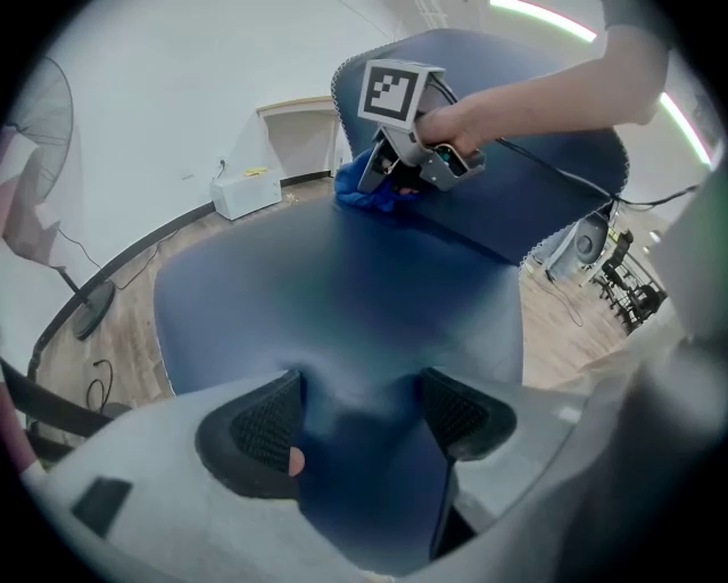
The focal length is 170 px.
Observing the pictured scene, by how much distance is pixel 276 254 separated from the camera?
0.166 metres

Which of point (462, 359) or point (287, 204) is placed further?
point (287, 204)

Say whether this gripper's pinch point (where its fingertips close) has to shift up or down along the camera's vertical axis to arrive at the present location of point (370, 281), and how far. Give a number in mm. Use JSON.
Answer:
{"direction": "up", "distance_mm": 57}

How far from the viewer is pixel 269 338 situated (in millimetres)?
106

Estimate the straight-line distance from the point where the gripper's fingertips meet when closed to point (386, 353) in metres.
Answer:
0.010

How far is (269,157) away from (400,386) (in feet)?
6.120

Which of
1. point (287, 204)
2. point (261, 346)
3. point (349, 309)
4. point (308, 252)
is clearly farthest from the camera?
point (287, 204)

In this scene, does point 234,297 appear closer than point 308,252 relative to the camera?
Yes

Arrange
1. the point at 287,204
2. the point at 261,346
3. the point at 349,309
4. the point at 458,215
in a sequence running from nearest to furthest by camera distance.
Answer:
the point at 261,346 → the point at 349,309 → the point at 458,215 → the point at 287,204

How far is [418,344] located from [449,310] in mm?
54

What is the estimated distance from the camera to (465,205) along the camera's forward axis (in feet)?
0.787

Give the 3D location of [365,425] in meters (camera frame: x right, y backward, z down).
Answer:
(0.000, -0.083, 0.081)

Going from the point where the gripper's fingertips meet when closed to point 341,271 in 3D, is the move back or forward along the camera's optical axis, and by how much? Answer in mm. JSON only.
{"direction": "forward", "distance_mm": 54}

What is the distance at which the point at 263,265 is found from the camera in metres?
0.152

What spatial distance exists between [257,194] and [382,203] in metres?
1.228

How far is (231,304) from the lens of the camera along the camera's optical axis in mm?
115

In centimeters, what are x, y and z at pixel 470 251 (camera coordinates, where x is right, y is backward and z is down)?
(16.4, -24.1, -5.5)

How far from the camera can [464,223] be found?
0.260 m

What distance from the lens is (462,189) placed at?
0.228 metres

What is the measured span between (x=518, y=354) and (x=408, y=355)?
12.0cm

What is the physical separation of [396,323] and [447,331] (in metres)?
0.046

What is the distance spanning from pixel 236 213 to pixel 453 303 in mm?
1366

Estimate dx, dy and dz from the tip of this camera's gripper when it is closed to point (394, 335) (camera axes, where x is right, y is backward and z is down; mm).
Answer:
(14, -17, -16)

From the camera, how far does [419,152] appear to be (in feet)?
0.480

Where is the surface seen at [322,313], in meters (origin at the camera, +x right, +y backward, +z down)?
(-0.033, -0.129, 0.021)

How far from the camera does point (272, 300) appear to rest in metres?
0.128
